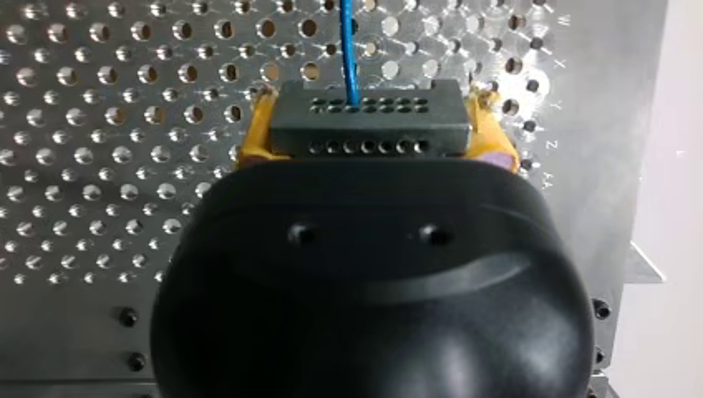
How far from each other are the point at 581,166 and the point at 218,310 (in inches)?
9.44

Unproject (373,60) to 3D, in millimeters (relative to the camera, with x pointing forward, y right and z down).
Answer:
(245, 11, -71)

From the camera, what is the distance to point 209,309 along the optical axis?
0.074 meters

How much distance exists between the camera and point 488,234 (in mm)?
76

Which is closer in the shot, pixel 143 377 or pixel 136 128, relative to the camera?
pixel 136 128

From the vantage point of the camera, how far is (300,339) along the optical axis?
6.7 centimetres

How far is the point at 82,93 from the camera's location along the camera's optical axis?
0.250 metres

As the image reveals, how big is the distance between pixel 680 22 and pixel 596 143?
0.071m

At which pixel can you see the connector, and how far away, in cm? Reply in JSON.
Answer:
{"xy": [370, 131], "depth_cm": 11.9}

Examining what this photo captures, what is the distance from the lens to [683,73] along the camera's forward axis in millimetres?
258

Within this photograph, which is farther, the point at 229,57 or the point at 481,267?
the point at 229,57

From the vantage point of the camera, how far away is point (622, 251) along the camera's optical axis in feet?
0.914

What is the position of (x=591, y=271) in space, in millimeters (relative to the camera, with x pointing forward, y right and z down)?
(283, 136, 38)

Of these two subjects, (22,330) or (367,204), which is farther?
(22,330)

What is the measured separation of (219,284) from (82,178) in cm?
22.8

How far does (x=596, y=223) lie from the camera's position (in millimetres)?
273

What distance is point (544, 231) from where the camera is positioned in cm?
8.1

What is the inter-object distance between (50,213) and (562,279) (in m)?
0.275
